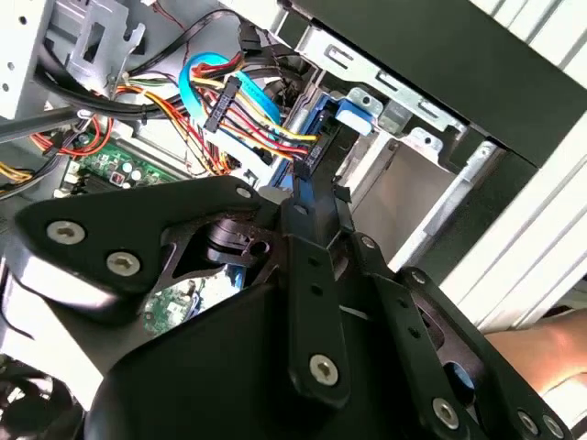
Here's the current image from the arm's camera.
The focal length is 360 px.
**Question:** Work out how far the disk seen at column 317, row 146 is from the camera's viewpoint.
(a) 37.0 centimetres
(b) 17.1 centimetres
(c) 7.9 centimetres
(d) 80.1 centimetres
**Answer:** (b) 17.1 centimetres

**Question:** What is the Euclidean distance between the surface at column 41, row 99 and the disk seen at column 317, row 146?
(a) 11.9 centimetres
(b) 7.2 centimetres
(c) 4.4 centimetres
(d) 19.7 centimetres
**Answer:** (d) 19.7 centimetres

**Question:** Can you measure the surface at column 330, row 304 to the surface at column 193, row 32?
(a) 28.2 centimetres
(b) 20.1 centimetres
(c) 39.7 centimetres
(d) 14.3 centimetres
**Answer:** (a) 28.2 centimetres

